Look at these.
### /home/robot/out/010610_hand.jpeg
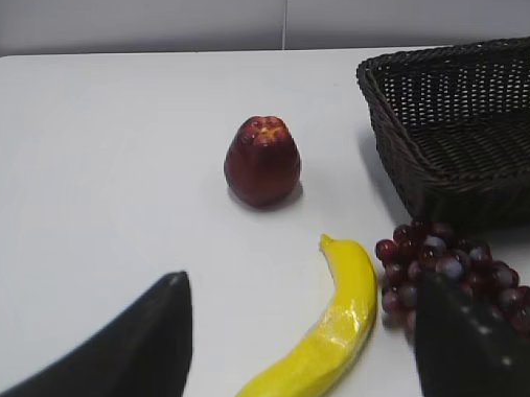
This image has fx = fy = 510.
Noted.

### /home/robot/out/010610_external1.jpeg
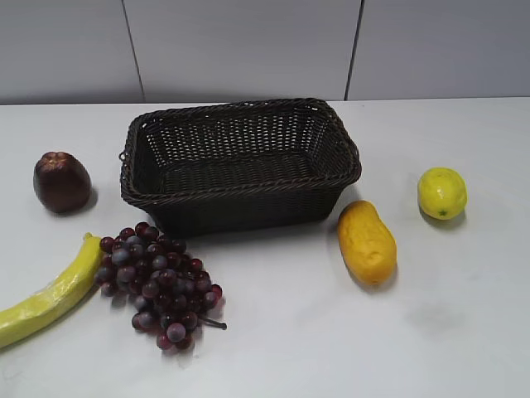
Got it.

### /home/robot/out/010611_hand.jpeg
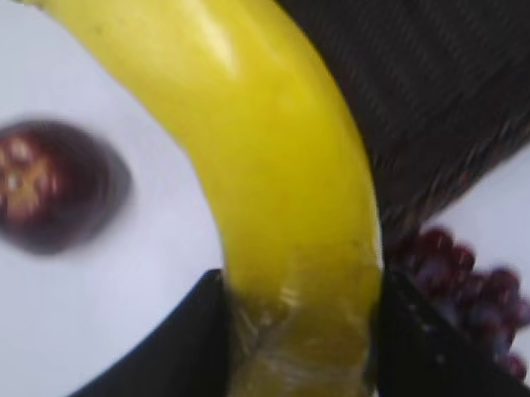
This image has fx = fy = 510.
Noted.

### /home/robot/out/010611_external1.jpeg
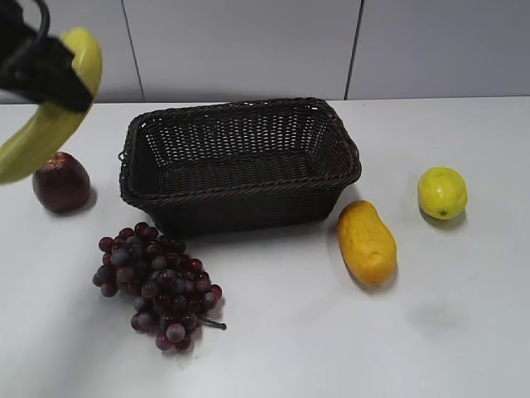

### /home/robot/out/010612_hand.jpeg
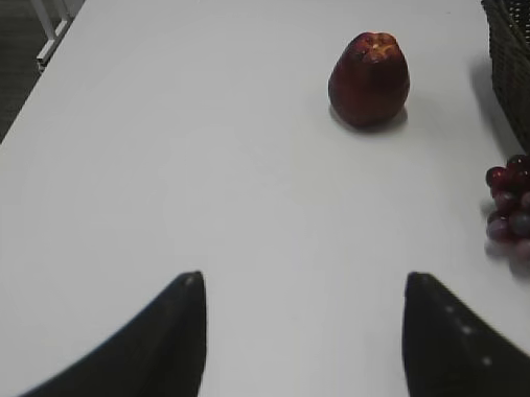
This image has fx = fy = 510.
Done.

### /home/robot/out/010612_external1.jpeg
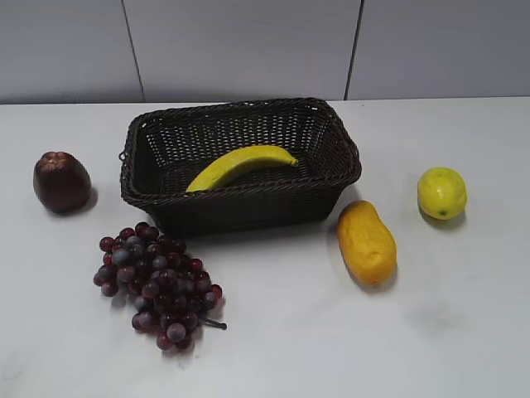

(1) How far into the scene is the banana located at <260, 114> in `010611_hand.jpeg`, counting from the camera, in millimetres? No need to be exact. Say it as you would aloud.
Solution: Ninety millimetres
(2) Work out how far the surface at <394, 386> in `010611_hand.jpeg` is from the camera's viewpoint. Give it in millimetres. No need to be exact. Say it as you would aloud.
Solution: One hundred one millimetres
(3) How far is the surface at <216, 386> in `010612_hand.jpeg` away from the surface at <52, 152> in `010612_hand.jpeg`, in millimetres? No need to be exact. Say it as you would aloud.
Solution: Two hundred seventy-two millimetres
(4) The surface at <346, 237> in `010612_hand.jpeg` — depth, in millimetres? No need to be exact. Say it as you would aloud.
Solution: Four hundred eight millimetres
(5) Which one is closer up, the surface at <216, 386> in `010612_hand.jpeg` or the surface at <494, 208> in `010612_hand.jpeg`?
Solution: The surface at <216, 386> in `010612_hand.jpeg`
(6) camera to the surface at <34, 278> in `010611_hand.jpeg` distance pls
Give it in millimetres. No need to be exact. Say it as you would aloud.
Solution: Three hundred thirty millimetres
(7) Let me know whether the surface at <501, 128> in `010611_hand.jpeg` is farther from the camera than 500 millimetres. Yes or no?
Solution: No
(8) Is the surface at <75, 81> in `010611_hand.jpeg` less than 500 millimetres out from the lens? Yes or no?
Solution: Yes
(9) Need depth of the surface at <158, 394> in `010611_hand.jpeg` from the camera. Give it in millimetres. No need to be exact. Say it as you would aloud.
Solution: Seventy-three millimetres
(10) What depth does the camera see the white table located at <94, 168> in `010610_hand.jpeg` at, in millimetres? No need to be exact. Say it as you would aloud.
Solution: Five hundred thirty-nine millimetres
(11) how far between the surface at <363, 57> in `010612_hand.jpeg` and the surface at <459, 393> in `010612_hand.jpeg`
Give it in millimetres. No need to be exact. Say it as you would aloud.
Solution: Three hundred eighty-four millimetres
